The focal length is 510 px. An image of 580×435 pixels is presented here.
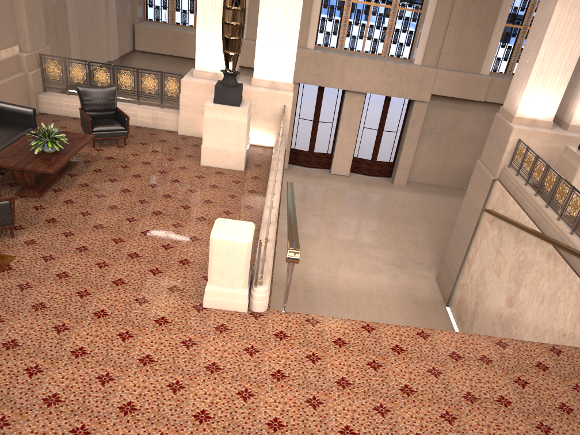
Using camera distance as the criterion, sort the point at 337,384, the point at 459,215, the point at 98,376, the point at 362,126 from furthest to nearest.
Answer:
the point at 362,126
the point at 459,215
the point at 337,384
the point at 98,376

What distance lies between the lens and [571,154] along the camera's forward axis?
8.44 meters

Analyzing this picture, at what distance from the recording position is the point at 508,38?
1584 centimetres

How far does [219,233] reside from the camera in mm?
4683

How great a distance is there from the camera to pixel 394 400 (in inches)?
164

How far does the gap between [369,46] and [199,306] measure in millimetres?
13022

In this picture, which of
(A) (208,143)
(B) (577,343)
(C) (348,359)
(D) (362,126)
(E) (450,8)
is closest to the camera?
(C) (348,359)

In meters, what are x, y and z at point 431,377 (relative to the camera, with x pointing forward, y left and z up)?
(4.47, -1.29, -1.45)

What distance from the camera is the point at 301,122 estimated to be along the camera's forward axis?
16.6m

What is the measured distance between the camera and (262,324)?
191 inches

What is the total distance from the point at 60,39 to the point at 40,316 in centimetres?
790

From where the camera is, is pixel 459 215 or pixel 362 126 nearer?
pixel 459 215

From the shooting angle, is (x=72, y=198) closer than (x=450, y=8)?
Yes

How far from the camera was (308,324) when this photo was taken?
4.94 m

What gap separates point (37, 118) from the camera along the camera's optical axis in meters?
9.20

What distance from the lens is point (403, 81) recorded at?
1549 cm

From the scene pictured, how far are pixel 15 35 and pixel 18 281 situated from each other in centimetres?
579

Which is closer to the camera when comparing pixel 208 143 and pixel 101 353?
pixel 101 353

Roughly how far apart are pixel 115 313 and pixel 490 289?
22.5 ft

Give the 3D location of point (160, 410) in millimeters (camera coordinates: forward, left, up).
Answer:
(3748, 992, -1475)

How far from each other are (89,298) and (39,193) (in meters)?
2.41

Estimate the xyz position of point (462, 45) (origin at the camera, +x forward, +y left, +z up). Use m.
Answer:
(15.33, -4.99, 4.94)

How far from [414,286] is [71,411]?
9.04 metres
